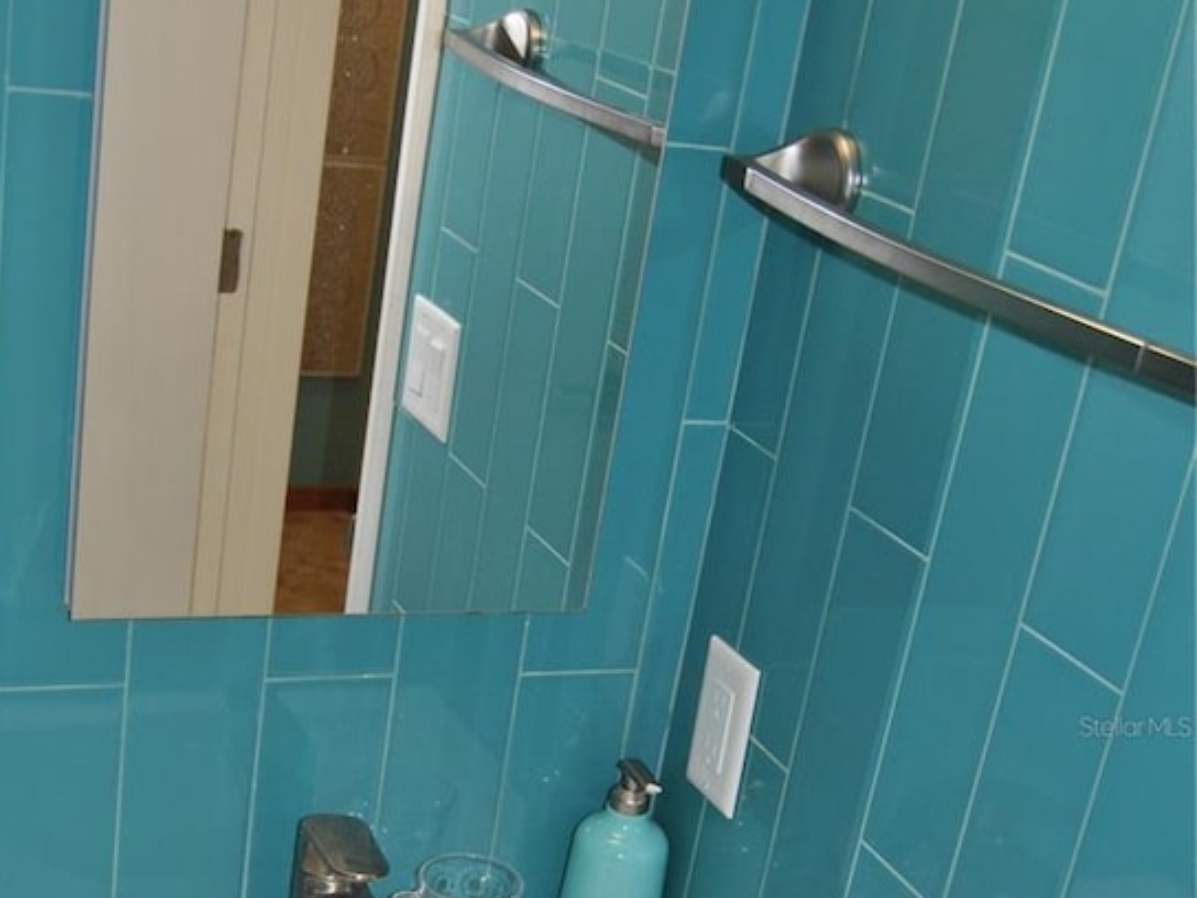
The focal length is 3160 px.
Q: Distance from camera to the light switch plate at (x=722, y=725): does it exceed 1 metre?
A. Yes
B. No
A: A
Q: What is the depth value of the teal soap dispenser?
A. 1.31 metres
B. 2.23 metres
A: B
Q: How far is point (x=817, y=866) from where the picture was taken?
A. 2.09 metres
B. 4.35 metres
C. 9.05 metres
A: A
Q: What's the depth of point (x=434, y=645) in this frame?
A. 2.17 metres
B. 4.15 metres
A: A
